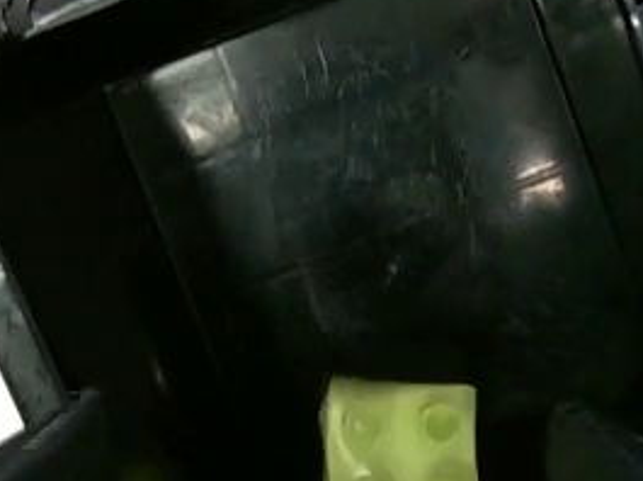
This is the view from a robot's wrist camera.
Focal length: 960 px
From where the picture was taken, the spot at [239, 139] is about 8.8 inches away.
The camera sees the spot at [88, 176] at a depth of 7.8 inches.
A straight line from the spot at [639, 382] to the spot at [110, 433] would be 4.8 inches long.
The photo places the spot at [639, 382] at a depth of 8.5 inches.
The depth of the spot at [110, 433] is 6.2 inches.
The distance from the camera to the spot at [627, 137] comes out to 6.7 inches.
